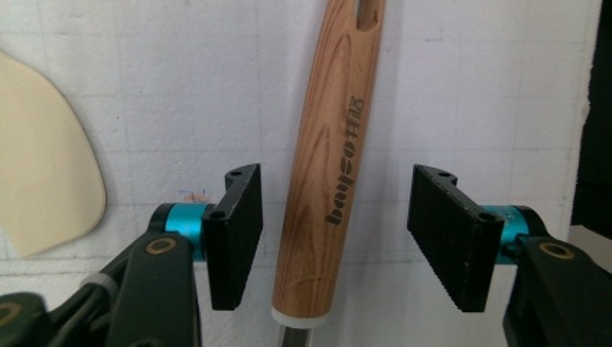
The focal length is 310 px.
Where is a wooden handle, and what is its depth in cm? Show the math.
Position in the image: (341, 84)
Opposite edges: (297, 151), (359, 163)
Size in pixels = sqrt((359 - 297)^2 + (163 - 151)^2) = 63 px
True size: about 2.0 cm
Distance from the camera = focal length * true size / size in pixels = 310 * 2.0 / 63 = 9.8 cm
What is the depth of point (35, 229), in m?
0.114
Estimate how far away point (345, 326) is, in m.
0.130
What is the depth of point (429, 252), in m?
0.085
